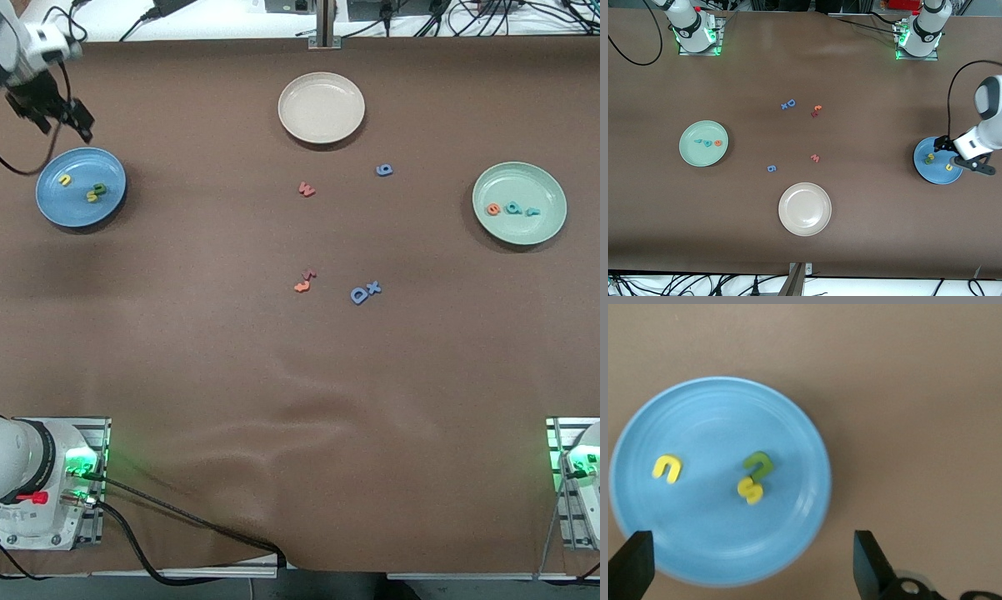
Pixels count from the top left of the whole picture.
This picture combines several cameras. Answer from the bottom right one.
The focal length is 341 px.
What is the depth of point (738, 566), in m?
0.328
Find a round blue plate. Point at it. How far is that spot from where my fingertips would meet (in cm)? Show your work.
Where the fingertips would meet: pixel (754, 537), depth ~ 16.4 cm
Round blue plate: pixel (791, 423), depth ~ 31.7 cm
Forward = object depth - fingertip depth = 31.7 - 16.4 = 15.3 cm
Right of the fingertips ~ 2.4 cm
Down from the fingertips ~ -4.9 cm
Total distance = sqrt(forward**2 + right**2 + down**2) = sqrt(15.3**2 + 2.4**2 + (-4.9)**2) = 16.2 cm
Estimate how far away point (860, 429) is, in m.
0.336
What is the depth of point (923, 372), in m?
0.333
